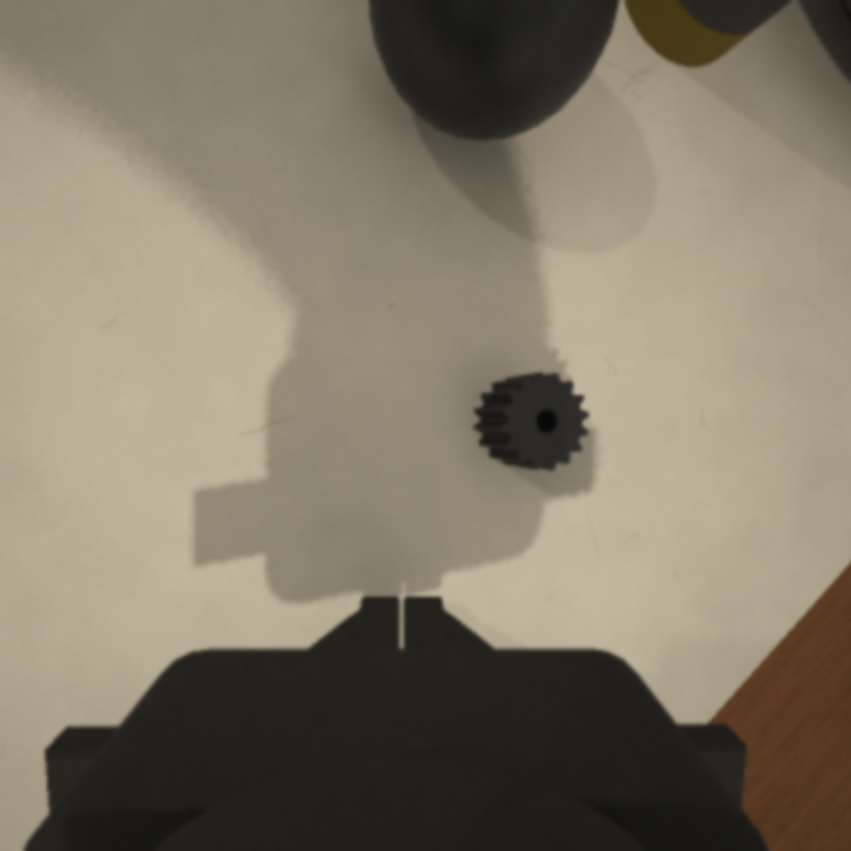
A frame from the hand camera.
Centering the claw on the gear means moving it 3.1 centimeters right and 4.9 centimeters up.
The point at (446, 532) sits 2.5 centimeters from the gripper's fingertips.
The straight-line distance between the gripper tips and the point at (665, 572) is 9.2 centimeters.
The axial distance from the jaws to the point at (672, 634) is 3.0 centimeters.
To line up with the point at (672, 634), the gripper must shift right.
